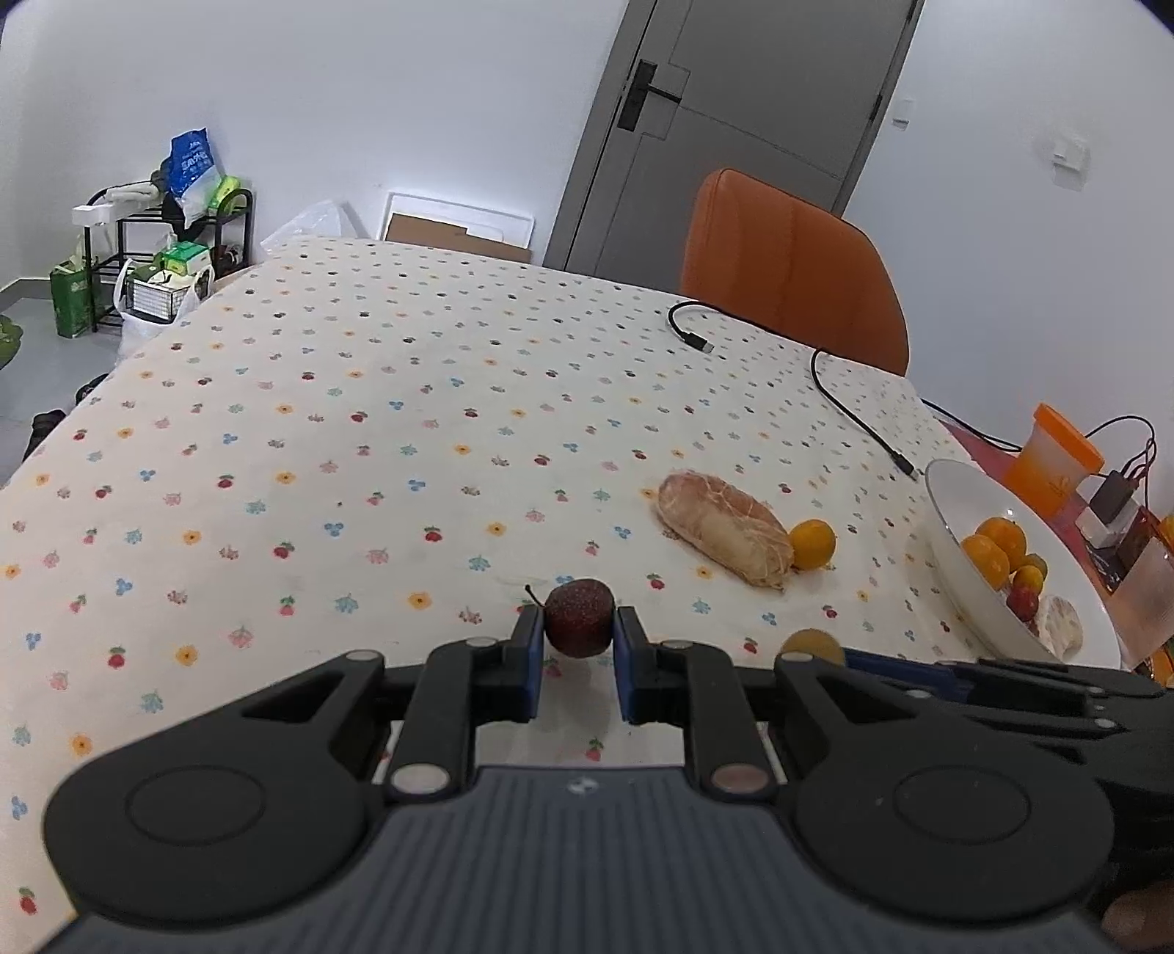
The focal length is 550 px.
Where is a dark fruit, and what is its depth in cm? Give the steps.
Position in the image: (580, 607)
Edges: (579, 580), (579, 657)
Span in pixels = 657 - 580 = 77 px
Actual span ~ 2.2 cm
Depth = focal length * actual span / span in pixels = 550 * 2.2 / 77 = 15.7 cm
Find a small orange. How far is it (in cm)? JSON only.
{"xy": [1004, 531], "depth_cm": 28.6}
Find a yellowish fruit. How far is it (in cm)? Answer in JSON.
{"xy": [813, 541], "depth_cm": 24.2}
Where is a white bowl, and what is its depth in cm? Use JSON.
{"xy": [963, 494], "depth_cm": 33.5}
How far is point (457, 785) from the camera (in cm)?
5.8
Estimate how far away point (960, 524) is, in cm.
32.7
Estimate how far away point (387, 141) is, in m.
1.316
